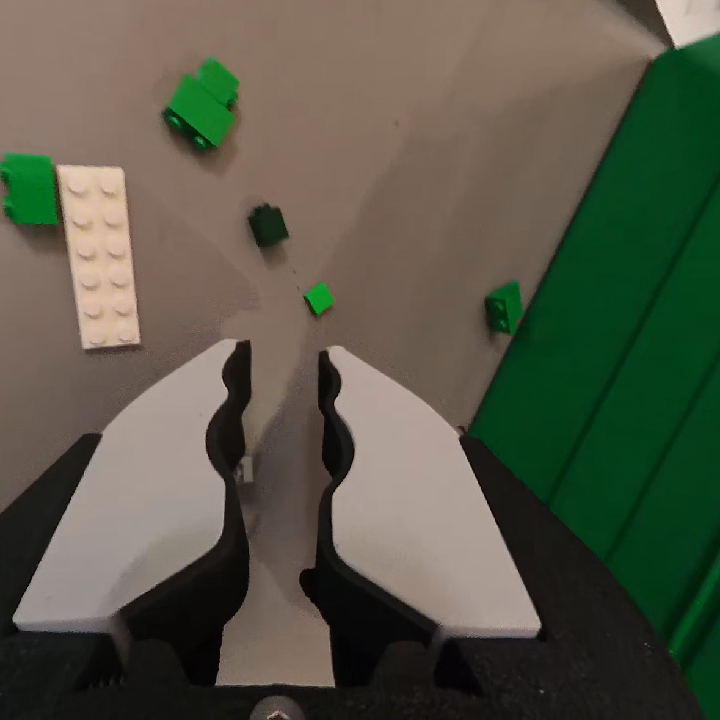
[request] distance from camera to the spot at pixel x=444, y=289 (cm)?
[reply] 20.3
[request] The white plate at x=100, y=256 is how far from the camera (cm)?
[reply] 12.7
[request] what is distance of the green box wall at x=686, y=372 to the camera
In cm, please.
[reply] 16.9
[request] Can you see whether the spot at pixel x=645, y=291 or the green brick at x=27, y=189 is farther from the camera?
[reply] spot at pixel x=645, y=291
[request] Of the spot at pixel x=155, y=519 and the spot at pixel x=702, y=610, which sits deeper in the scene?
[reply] spot at pixel x=702, y=610
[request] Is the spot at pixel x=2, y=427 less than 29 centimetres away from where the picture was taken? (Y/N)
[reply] Y
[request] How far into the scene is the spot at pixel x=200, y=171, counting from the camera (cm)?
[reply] 14.0
